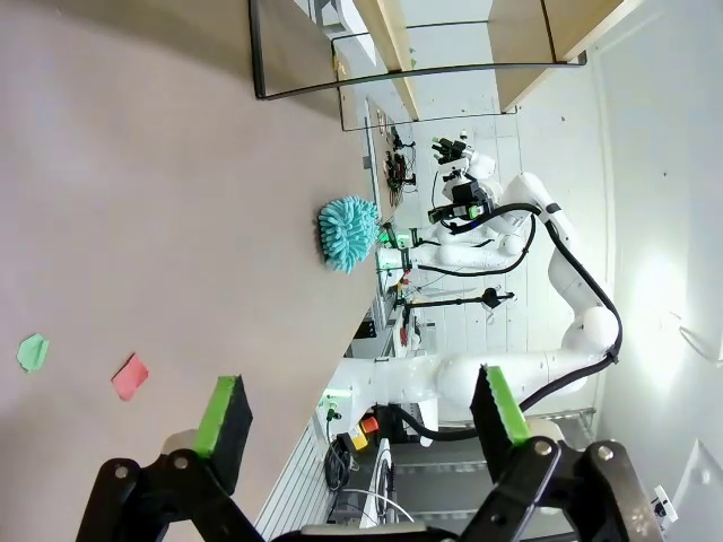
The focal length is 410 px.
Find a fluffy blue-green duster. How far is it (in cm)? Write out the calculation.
Location: (347, 220)
Opposite edges: (346, 198), (354, 265)
Size in the image = sqrt((354 - 346)**2 + (265 - 198)**2) = 67 px
Physical size ~ 10.7 cm
Distance = focal length * physical size / size in the image = 410 * 10.7 / 67 = 65.5 cm
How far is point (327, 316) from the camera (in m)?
0.612
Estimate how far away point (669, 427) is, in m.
2.536
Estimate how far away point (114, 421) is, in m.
0.194
